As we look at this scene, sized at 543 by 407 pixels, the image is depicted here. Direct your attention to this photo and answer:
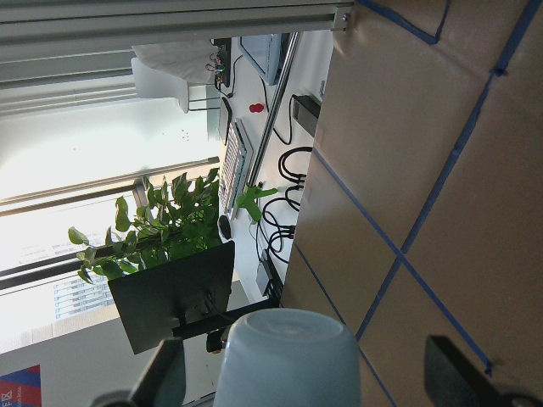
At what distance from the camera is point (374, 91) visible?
481 millimetres

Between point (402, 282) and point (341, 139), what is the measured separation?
0.22 meters

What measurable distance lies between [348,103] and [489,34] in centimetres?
22.0

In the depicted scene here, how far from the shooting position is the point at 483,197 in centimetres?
37.4

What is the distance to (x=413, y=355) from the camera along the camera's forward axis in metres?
0.53

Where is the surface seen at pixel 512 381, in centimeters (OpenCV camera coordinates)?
(23.9, 17.9, 39.3)

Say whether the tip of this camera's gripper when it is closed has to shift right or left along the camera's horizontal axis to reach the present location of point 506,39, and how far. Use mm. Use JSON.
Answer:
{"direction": "right", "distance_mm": 179}

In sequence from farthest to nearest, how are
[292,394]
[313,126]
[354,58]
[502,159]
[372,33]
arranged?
[313,126] → [354,58] → [372,33] → [502,159] → [292,394]

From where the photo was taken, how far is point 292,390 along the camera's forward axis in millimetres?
151

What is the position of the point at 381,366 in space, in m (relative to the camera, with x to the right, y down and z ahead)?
(0.169, 0.256, 0.617)

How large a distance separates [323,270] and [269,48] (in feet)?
1.53

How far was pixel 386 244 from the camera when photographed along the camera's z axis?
532mm

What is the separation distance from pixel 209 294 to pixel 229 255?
0.551 ft

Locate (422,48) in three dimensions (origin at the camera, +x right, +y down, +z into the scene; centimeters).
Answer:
(15.2, -15.7, 40.0)

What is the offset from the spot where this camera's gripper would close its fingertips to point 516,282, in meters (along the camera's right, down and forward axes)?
(0.213, 0.016, 0.203)

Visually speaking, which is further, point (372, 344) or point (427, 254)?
point (372, 344)

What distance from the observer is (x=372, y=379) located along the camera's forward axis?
655 mm

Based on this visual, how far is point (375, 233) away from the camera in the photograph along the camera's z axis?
548 millimetres

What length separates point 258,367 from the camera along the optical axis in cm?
16.0

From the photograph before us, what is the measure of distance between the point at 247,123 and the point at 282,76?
39.5 centimetres

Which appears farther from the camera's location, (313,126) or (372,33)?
(313,126)

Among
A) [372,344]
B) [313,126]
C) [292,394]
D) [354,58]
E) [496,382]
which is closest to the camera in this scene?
[292,394]

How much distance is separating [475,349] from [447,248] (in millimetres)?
113

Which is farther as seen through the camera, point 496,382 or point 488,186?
point 496,382

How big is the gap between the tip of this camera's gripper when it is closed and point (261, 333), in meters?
0.02

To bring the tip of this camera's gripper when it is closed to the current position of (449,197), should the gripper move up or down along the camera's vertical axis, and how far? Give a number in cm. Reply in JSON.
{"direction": "up", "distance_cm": 6.4}

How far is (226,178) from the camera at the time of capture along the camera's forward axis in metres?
1.38
